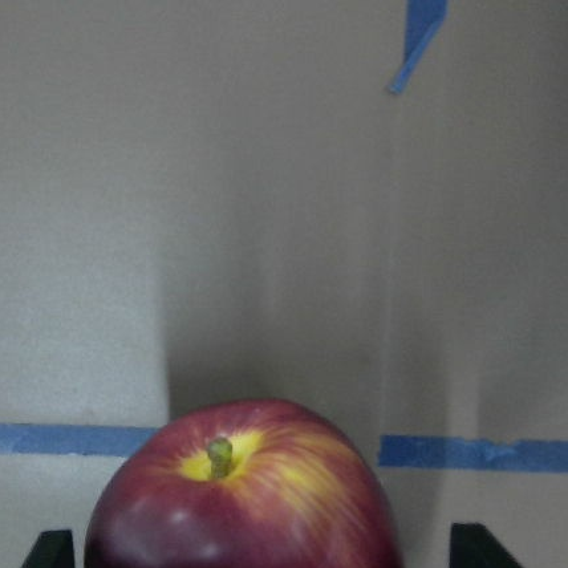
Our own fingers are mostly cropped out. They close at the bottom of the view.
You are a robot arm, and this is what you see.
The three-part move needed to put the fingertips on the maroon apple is five millimetres to the left, twenty-one millimetres up and thirty-five millimetres back.
